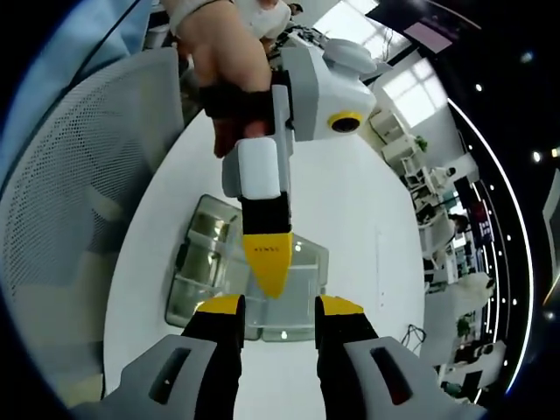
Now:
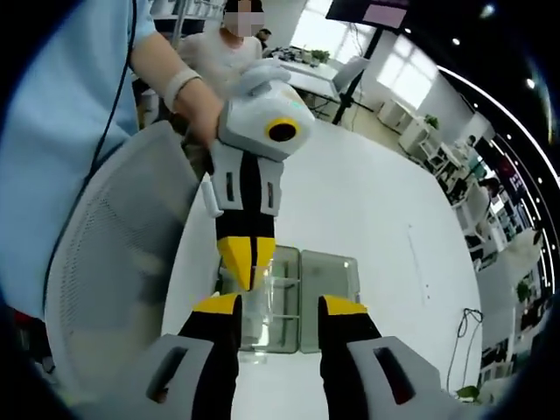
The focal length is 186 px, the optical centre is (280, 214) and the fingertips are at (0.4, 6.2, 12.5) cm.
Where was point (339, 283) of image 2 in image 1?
[307, 271]
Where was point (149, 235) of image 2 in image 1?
[112, 174]
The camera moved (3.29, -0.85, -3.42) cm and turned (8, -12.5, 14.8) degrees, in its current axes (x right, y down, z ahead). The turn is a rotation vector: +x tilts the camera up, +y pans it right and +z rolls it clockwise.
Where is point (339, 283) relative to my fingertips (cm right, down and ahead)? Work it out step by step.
In image 1: (307, 271)
Lens distortion: too large to triangulate
Estimated depth ≈ 29.5 cm
Right of the camera ≈ 10.2 cm
Down from the camera ≈ 11.9 cm
Offset = (right, down, depth) - fingertips = (10.2, 11.9, 29.5) - (0.4, 6.2, 12.5) = (9.8, 5.7, 17.0) cm
Is that point where the fingertips would close? no
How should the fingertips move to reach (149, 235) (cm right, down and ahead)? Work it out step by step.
In image 1: (112, 174)
Lens distortion: too large to triangulate
Estimated depth ≈ 25.1 cm
Right of the camera ≈ -21.7 cm
Down from the camera ≈ 3.5 cm
Offset = (right, down, depth) - fingertips = (-21.7, 3.5, 25.1) - (0.4, 6.2, 12.5) = (-22.1, -2.7, 12.6) cm
Is that point where the fingertips would close? no
